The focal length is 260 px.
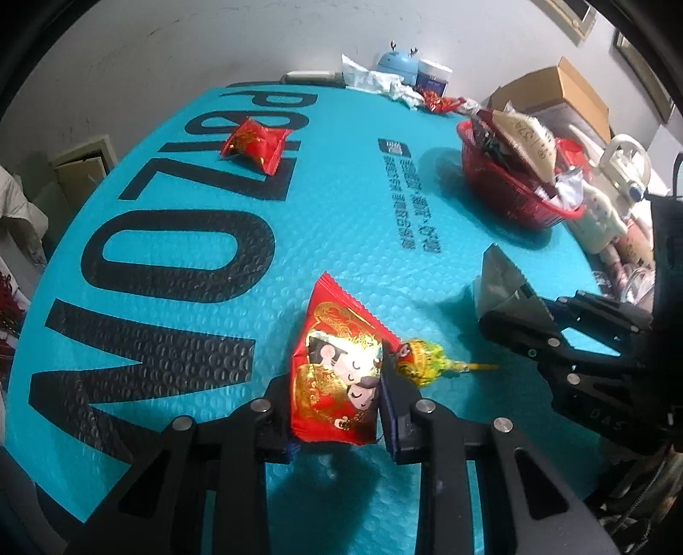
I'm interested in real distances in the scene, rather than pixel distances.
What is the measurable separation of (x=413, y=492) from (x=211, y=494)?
0.10 m

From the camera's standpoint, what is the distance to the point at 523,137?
0.519 feet

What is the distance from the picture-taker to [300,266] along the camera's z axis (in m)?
0.17

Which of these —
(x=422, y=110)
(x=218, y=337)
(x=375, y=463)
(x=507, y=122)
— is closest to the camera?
(x=375, y=463)

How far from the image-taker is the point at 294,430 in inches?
3.10

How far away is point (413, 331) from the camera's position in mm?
153

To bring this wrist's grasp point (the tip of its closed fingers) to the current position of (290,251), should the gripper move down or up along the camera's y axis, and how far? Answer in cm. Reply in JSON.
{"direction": "up", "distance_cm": 6.0}

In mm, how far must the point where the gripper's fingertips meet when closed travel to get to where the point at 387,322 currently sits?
40

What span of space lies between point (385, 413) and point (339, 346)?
0.100 feet

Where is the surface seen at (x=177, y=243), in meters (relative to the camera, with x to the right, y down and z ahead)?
(-0.118, -0.033, 0.161)

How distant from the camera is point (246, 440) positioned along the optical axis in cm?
6.2

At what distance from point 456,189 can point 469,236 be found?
7.4 cm

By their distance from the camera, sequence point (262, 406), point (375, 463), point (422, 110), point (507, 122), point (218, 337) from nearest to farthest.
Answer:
point (262, 406)
point (375, 463)
point (218, 337)
point (507, 122)
point (422, 110)

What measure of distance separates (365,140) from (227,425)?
0.31 m

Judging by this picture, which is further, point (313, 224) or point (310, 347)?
point (313, 224)

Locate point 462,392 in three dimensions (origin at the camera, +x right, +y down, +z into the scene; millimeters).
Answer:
(73, 61, 136)

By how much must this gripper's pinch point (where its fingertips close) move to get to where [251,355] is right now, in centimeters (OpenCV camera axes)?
(-4.7, 0.1, 0.1)

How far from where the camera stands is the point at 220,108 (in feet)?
0.98

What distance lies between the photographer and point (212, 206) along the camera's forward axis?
185 millimetres

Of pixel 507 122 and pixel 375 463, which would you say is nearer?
pixel 375 463

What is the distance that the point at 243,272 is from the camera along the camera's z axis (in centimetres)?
15.8

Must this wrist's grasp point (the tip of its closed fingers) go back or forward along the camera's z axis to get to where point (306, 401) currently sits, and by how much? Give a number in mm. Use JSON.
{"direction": "back", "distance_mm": 45}

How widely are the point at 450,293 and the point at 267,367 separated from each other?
0.13 m

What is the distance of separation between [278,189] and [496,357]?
21.1cm

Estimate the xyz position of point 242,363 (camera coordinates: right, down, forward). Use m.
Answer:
(-0.052, 0.039, 0.129)

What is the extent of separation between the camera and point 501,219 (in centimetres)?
23.8

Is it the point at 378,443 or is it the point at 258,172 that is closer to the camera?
the point at 378,443
